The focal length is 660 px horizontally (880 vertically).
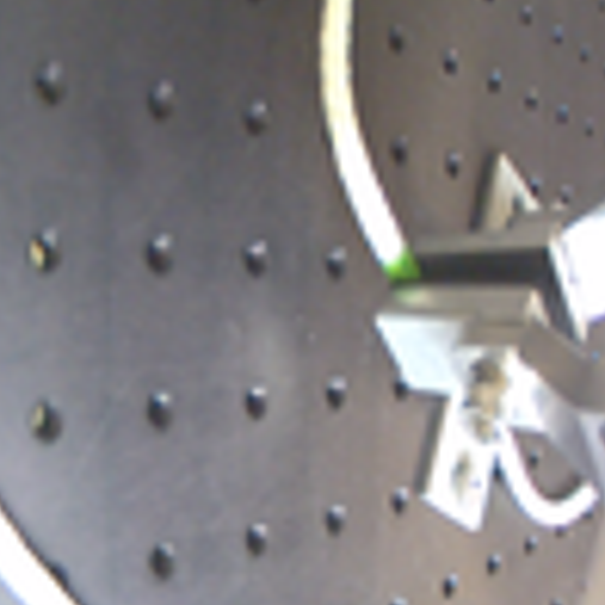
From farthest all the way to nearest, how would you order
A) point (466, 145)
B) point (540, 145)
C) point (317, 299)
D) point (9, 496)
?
point (540, 145) > point (466, 145) > point (317, 299) > point (9, 496)

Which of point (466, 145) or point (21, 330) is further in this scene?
point (466, 145)

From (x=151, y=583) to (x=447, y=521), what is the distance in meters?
0.096

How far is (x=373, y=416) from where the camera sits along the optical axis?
170 millimetres

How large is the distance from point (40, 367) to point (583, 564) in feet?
0.724

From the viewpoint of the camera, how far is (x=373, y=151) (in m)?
0.172

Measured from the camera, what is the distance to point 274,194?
5.94 inches

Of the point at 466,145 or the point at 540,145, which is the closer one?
the point at 466,145

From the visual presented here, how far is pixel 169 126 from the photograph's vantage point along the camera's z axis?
134 millimetres

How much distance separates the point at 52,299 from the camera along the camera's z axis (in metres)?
0.117

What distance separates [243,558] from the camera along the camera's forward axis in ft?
0.469

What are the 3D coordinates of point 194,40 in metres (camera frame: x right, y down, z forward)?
(-0.023, -0.043, 0.138)

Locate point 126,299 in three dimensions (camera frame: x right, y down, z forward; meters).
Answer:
(-0.035, 0.000, 0.127)

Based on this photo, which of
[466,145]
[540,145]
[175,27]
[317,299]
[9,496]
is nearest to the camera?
[9,496]

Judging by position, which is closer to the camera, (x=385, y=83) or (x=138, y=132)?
(x=138, y=132)

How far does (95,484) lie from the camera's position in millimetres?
122

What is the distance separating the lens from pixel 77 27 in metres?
0.121

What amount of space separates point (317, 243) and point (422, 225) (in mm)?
40

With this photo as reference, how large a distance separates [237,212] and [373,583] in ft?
0.269

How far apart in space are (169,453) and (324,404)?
1.67 inches

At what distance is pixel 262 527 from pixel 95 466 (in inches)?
1.68

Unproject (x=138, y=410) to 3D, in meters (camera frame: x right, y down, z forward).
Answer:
(-0.033, 0.016, 0.128)

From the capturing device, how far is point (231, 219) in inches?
5.64
